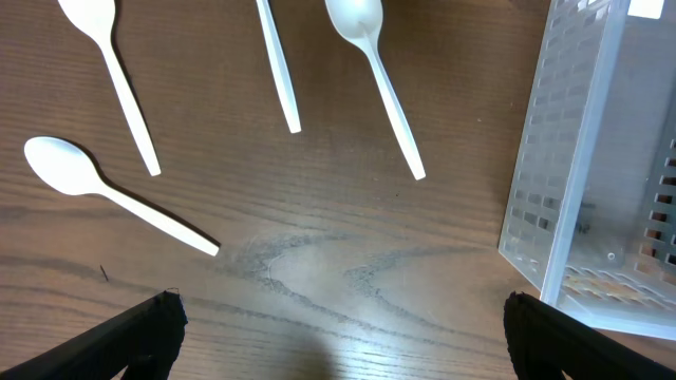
Input: To get the white plastic spoon seen at [61, 164] farther from the gripper, should someone slide it left or right in the camera image?
Options: left | right
Output: left
Input: Is the pixel column number of the white plastic spoon seen at [61, 164] lower than that of the image's centre column?
Options: no | yes
Output: yes
